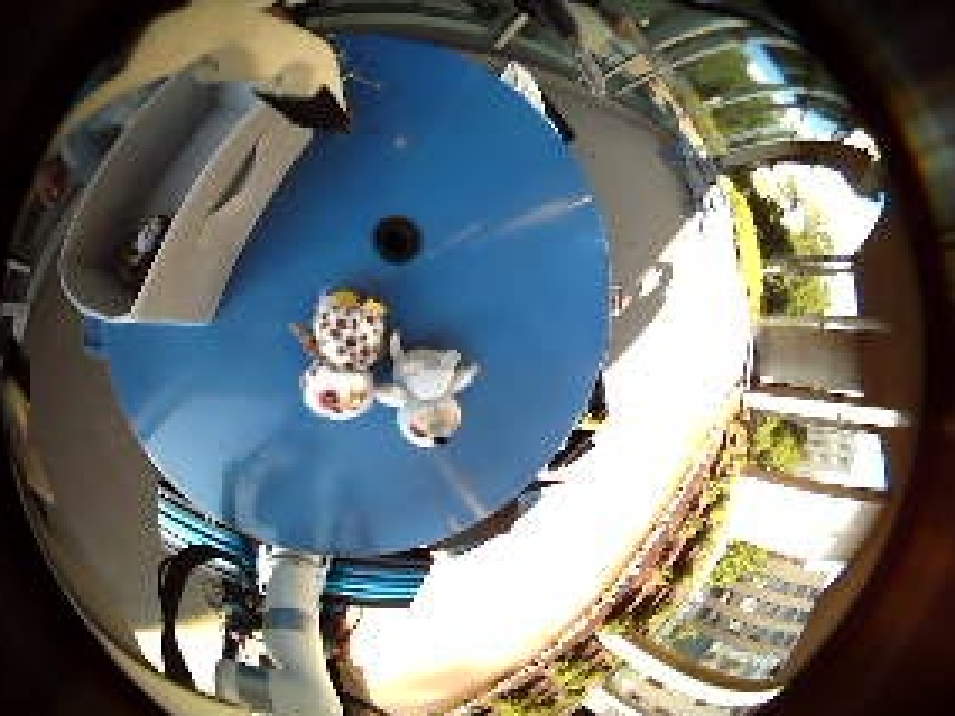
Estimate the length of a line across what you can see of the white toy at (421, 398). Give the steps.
True size ≈ 12.1 cm
Opposite edges: (409, 439), (435, 352)
Apparent size = sqrt((435 - 409)^2 + (439 - 352)^2) = 91 px
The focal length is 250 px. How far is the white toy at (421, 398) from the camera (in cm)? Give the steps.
Depth = focal length * true size / apparent size = 250 * 12.1 / 91 = 33.2 cm
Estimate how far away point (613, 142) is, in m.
2.011
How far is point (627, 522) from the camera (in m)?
2.432
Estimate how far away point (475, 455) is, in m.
0.434
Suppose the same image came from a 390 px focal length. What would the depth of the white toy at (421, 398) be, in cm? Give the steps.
Depth = focal length * true size / apparent size = 390 * 12.1 / 91 = 51.9 cm
